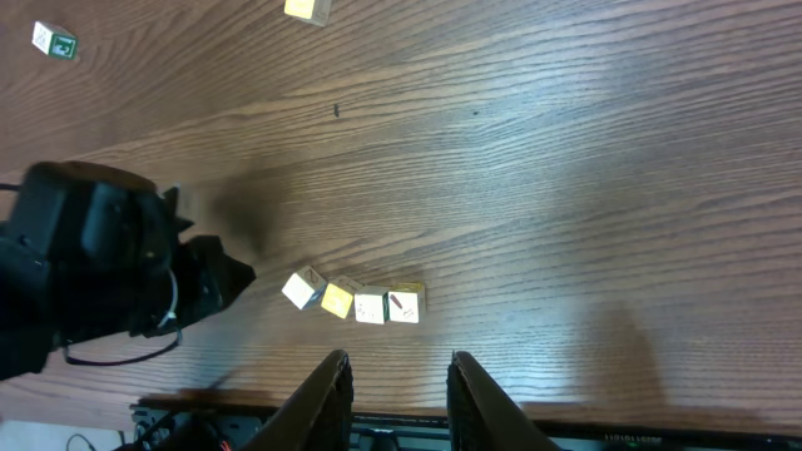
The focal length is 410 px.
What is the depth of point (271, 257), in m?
0.478
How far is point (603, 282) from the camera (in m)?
0.358
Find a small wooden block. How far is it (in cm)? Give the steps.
Location: (407, 293)
Edge pixels: (387, 303), (424, 303)
Size in pixels = 424 - 387 = 37 px
True size ≈ 3.6 cm
Distance = focal length * true size / size in pixels = 410 * 3.6 / 37 = 39.9 cm
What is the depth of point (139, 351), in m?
0.593
